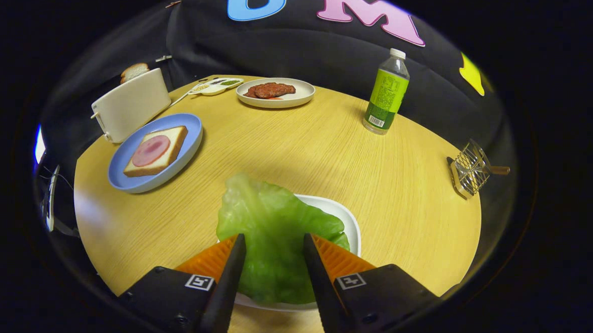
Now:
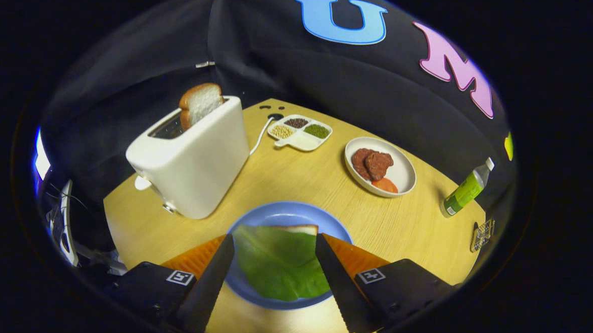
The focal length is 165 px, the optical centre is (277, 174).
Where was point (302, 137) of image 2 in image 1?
[213, 87]
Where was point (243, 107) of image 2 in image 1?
hidden
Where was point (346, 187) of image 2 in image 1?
[232, 110]
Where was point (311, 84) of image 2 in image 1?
[238, 55]
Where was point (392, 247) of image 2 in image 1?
[261, 143]
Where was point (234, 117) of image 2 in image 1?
[153, 78]
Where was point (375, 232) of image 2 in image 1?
[243, 132]
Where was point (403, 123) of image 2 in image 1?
[318, 65]
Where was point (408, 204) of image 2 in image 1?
[302, 116]
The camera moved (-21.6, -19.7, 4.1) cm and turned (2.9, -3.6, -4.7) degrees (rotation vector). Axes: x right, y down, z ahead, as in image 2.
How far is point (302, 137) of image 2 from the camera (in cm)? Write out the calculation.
In image 1: (213, 87)
Lens distortion: too large to triangulate
Depth ≈ 42.2 cm
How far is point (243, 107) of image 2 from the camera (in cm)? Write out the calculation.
In image 1: hidden, so can't triangulate
Depth ≈ 83.4 cm
